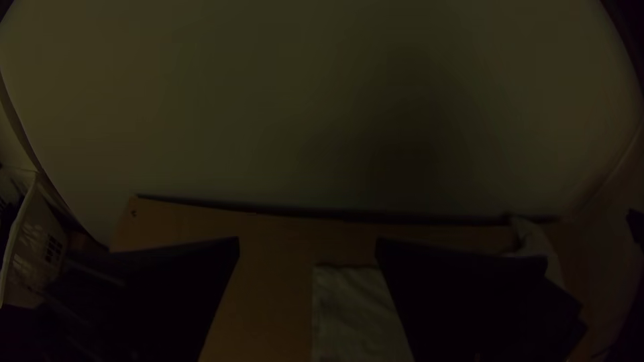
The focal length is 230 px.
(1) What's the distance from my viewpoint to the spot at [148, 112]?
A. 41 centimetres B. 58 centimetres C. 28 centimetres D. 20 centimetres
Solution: D.
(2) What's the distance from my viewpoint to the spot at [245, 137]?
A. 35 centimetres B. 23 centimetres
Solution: B.
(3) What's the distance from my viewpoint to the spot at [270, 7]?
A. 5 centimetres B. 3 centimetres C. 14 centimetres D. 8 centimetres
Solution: C.
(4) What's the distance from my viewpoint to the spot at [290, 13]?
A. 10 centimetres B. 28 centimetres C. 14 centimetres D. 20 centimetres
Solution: C.
